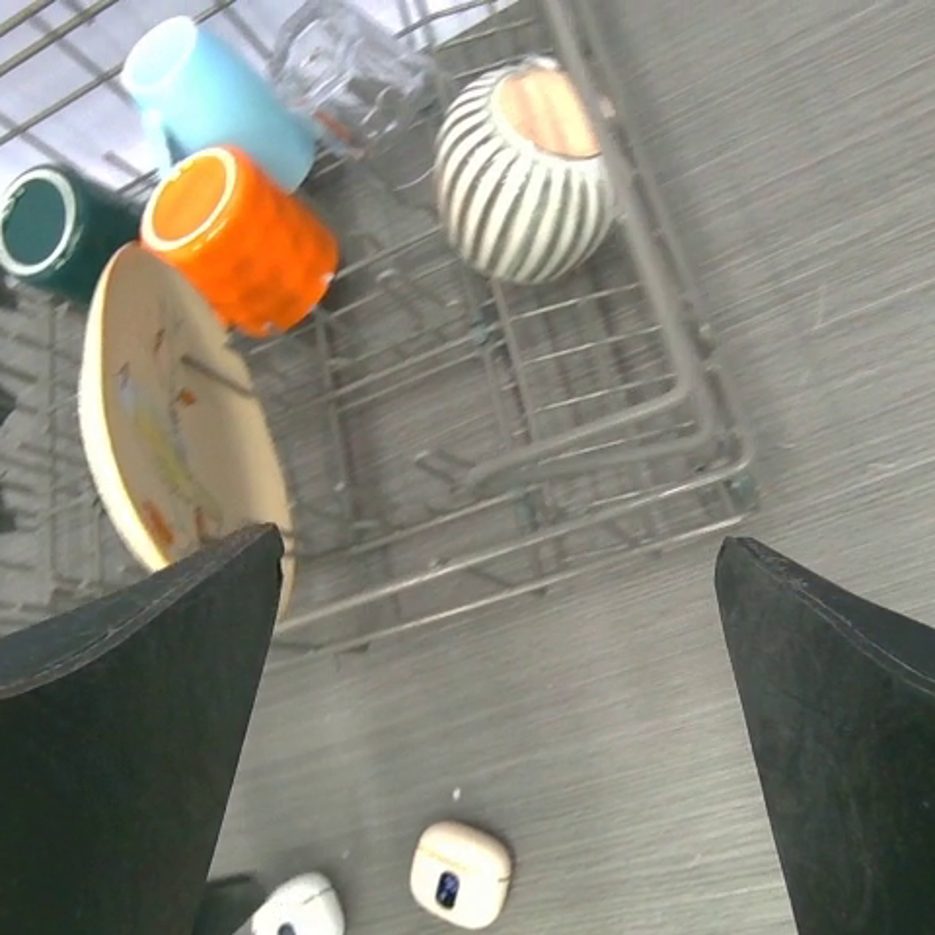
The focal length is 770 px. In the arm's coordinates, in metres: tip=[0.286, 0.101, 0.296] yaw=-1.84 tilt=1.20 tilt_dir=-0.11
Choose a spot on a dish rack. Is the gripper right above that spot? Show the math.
Dish rack: at (491, 443)
Spot straight below the gripper: (715, 646)
Error right in the image ~ -0.123 m
Error up in the image ~ 0.124 m
Image right, in the arm's axes = (cos(yaw), sin(yaw)) = (cos(-1.84), sin(-1.84)) = (-0.266, -0.964)
Image up, in the arm's axes = (-sin(yaw), cos(yaw)) = (0.964, -0.266)
Move = error right * image right + error up * image up = -0.123 * (-0.266, -0.964) + 0.124 * (0.964, -0.266) = (0.152, 0.086) m
Target = tip + move = (0.286, 0.101) + (0.152, 0.086) = (0.438, 0.187) m
Distance to move = sqrt(0.152**2 + 0.086**2) = 0.175 m
Lined up (within 0.02 m)? 0.175 >= 0.02, so no
